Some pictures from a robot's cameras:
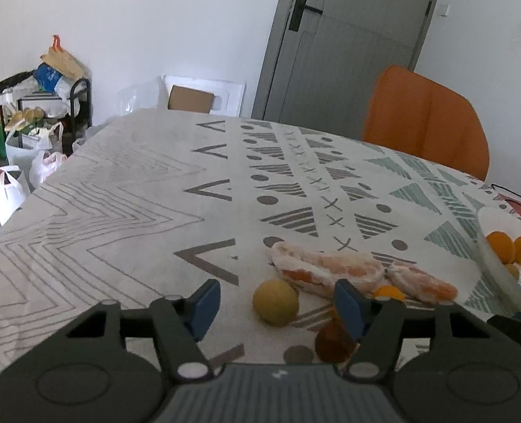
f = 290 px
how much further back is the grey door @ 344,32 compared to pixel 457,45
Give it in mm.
277 mm.
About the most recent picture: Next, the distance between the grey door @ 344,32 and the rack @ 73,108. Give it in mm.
1546 mm.
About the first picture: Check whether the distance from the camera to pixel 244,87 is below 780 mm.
No.
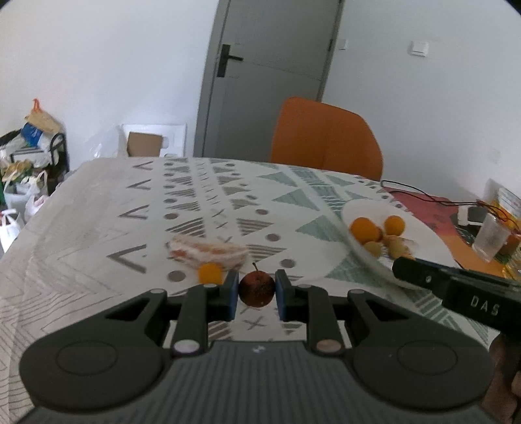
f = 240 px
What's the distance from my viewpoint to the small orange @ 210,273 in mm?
219 mm.
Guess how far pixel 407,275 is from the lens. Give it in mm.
158 mm.
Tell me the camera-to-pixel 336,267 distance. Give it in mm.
284 mm.
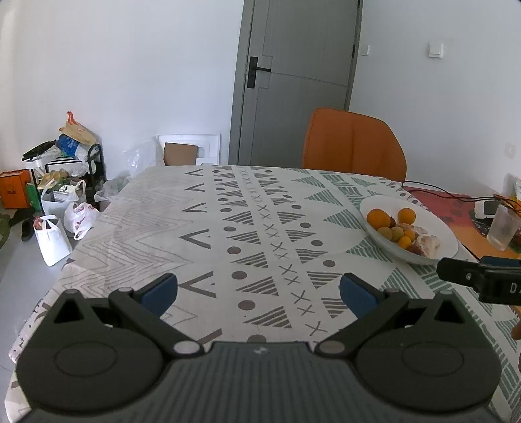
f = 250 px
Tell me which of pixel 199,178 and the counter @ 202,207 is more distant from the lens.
Pixel 199,178.
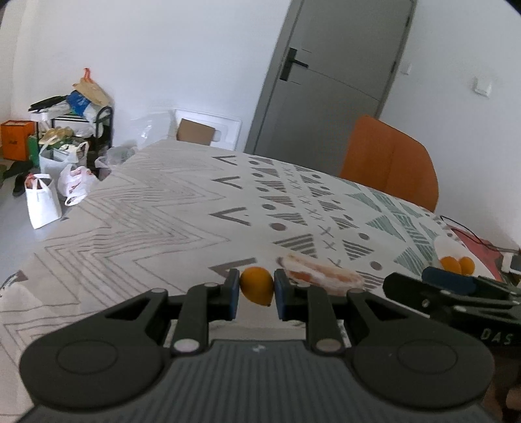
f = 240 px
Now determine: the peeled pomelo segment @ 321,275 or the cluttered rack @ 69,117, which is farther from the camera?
The cluttered rack.
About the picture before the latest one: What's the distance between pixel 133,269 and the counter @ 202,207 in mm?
174 mm.
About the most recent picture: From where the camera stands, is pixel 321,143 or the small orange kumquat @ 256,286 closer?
The small orange kumquat @ 256,286.
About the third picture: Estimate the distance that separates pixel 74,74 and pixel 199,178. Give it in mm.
1725 mm.
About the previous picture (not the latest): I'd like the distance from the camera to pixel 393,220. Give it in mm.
411 mm.
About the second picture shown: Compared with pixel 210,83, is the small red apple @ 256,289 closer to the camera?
Yes.
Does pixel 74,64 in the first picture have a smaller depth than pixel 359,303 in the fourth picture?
No.
